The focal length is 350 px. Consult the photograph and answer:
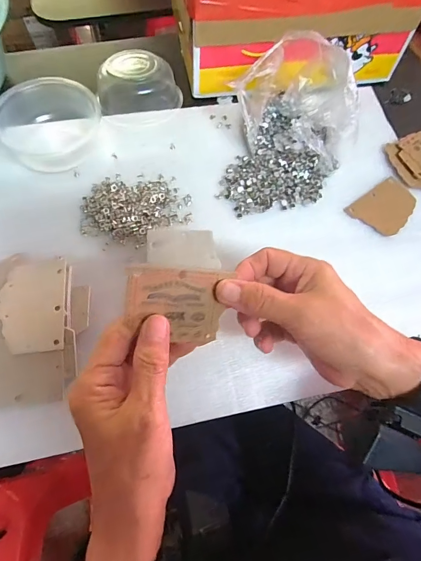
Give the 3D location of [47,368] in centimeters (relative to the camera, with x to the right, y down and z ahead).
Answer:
(-14.0, 7.5, 30.2)

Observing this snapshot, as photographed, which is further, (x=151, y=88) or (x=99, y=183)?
(x=151, y=88)

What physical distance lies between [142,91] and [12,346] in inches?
13.16

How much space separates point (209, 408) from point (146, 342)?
0.112m

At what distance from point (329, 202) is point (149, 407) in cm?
30.4

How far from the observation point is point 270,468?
1.391 ft

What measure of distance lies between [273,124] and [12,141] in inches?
11.98

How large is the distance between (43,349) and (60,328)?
0.071 feet

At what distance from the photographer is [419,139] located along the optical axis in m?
0.444

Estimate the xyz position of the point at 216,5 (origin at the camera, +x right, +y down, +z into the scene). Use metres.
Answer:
(0.007, -0.310, 0.397)

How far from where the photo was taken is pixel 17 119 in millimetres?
382

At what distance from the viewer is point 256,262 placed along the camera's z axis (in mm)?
270

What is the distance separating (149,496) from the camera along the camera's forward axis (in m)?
0.202

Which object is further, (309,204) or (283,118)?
(283,118)

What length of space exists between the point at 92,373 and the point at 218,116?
36.0cm

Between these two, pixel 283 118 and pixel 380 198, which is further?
pixel 283 118

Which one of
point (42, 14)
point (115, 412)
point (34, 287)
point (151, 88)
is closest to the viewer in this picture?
point (115, 412)

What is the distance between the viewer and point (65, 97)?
39.0 cm

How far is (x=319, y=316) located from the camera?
0.229 m

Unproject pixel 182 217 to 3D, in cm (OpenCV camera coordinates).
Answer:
(-3.0, -6.8, 38.1)

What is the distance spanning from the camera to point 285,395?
1.023ft

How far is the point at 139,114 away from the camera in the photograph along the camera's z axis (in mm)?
445

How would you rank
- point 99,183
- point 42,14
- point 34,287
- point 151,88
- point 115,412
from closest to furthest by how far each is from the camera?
1. point 115,412
2. point 34,287
3. point 99,183
4. point 151,88
5. point 42,14
